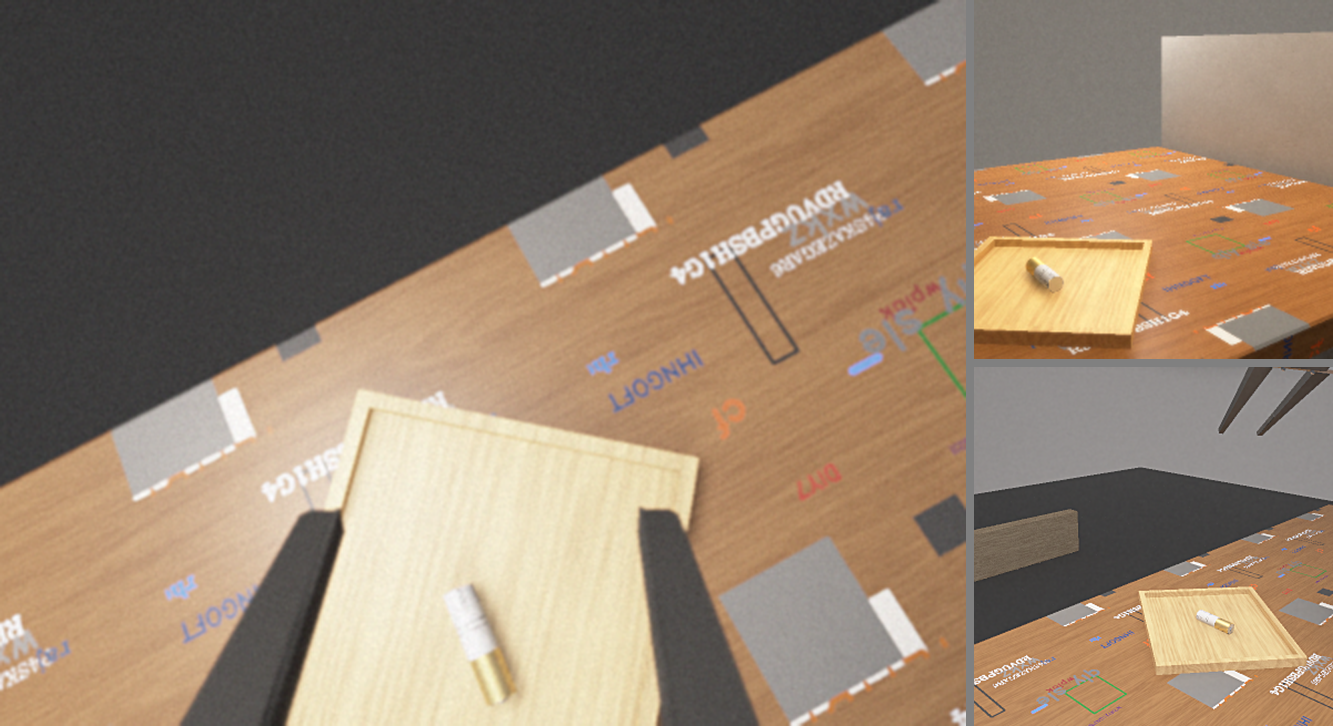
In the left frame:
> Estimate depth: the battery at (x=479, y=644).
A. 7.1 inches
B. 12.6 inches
B
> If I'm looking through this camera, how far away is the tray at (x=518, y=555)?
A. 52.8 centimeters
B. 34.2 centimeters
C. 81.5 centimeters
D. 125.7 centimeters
B
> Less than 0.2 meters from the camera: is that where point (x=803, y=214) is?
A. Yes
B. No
B
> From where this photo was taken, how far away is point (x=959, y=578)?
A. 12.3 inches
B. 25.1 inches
A
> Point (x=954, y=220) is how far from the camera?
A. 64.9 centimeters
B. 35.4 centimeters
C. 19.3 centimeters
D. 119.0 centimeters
B
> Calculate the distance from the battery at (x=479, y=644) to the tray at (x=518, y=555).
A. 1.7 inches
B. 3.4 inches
A
